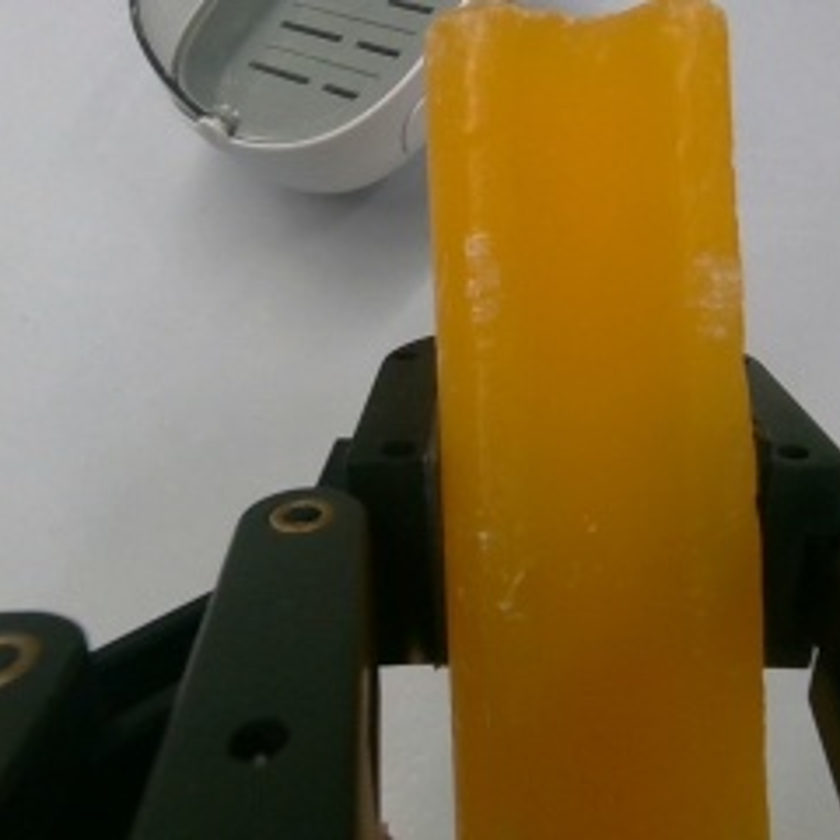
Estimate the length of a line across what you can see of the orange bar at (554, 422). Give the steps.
Actual span: about 3.3 cm
Edges: (438, 428), (749, 414)
Span in pixels = sqrt((749 - 438)^2 + (428 - 414)^2) = 311 px
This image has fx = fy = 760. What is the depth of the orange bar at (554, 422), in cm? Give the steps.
Depth = focal length * actual span / span in pixels = 760 * 3.3 / 311 = 8.1 cm
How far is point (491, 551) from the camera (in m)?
0.078
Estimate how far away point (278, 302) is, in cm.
24.0
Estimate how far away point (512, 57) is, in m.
0.081
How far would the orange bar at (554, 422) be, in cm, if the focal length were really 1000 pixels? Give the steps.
Depth = focal length * actual span / span in pixels = 1000 * 3.3 / 311 = 10.6 cm
